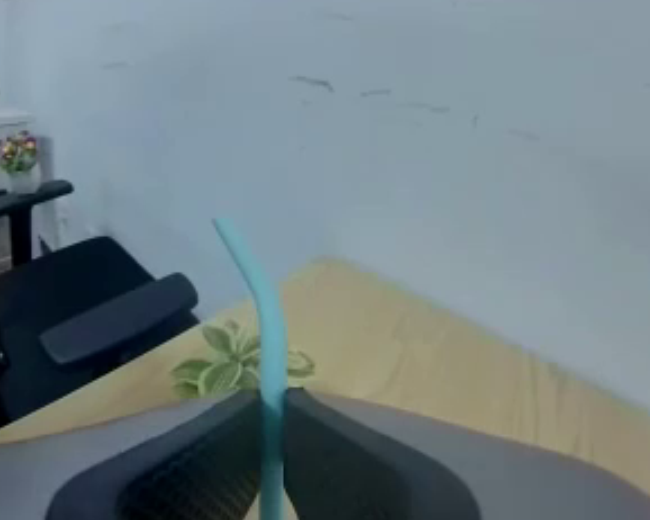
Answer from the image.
The scene depth at pixel column 172, row 23 is 0.548 m.
The scene depth at pixel column 79, row 230 is 1.098 m.
The scene depth at pixel column 547, row 278 is 0.379 m.
The scene depth at the cup seen at column 237, row 365 is 0.207 m.
The scene depth at pixel column 513, row 262 is 0.396 m.
The scene depth at pixel column 284, row 102 is 0.486 m.
From the cup seen at column 237, row 365 to pixel column 284, row 102 it is 0.417 m.
